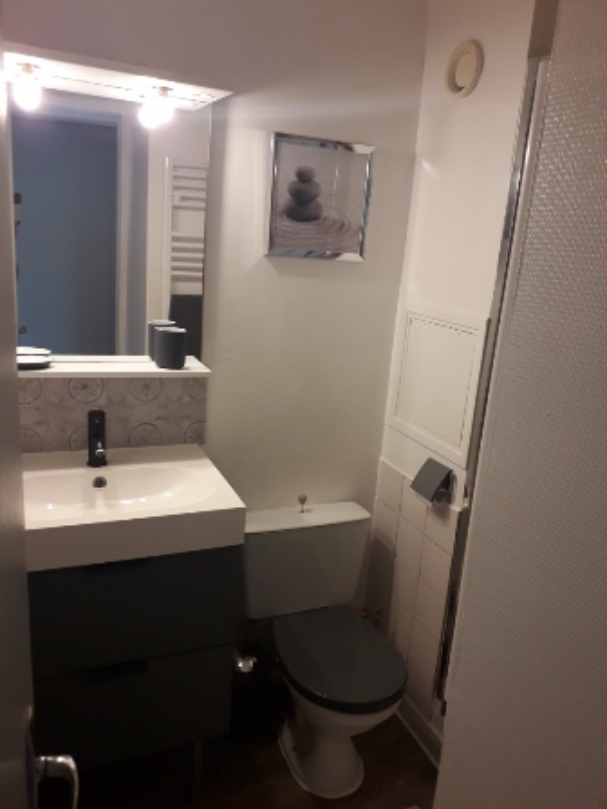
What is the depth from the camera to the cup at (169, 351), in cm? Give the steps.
Edge pixels: (170, 326), (170, 370)
True size parallel to the image plane ≈ 12.3 cm
Apparent size = 370 - 326 = 44 px
Focal length ≈ 630 px
Distance from the camera = focal length × true size / apparent size = 630 × 12.3 / 44 = 176.1 cm
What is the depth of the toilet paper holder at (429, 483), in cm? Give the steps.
Edge pixels: (413, 478), (451, 501)
True size parallel to the image plane ≈ 13.9 cm
Apparent size = √((451 - 413)² + (501 - 478)²) = 44 px
Distance from the camera = focal length × true size / apparent size = 630 × 13.9 / 44 = 199.0 cm
